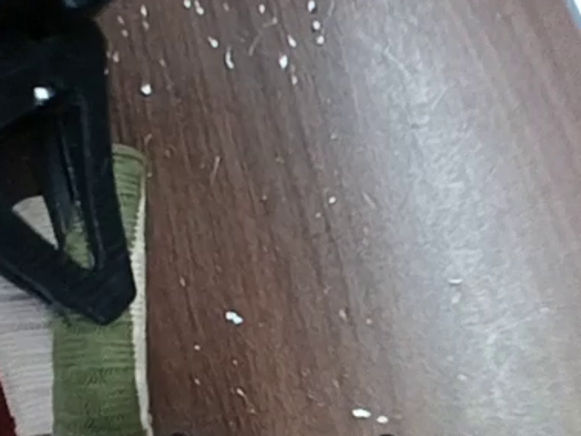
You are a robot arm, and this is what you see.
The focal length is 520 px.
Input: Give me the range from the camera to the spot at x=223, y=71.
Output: 17.1 cm.
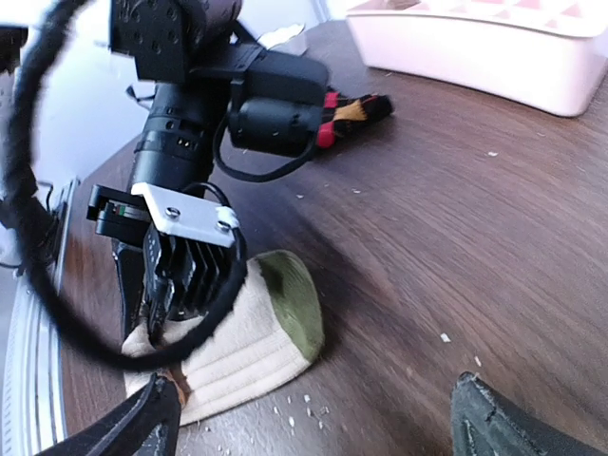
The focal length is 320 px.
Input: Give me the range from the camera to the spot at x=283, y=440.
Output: 14.1 cm.
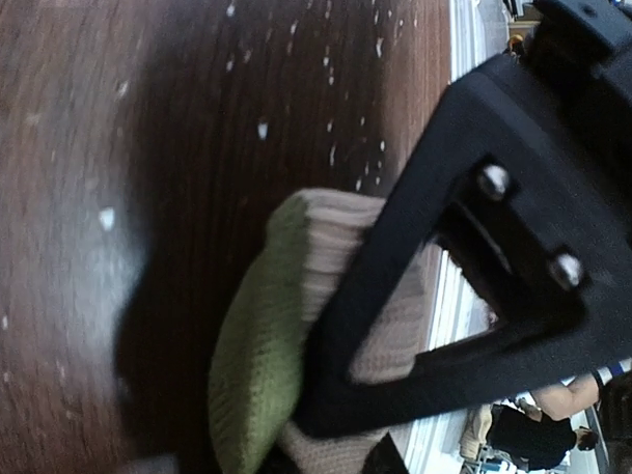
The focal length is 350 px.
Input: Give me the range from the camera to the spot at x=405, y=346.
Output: 6.7 cm.
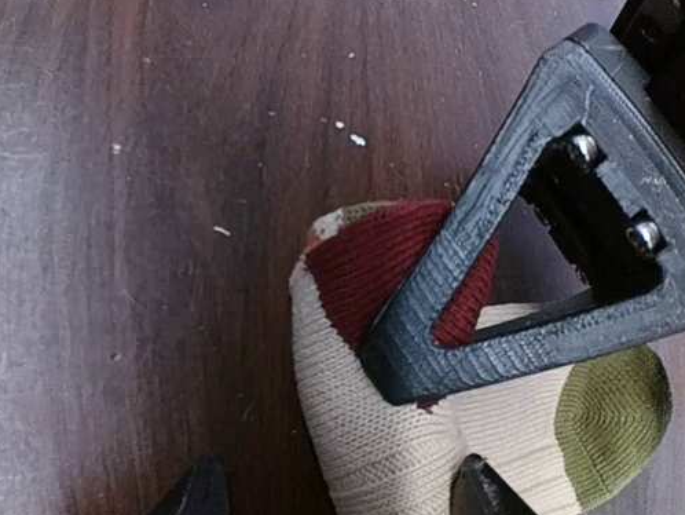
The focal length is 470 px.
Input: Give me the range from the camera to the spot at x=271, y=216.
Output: 11.9 cm.
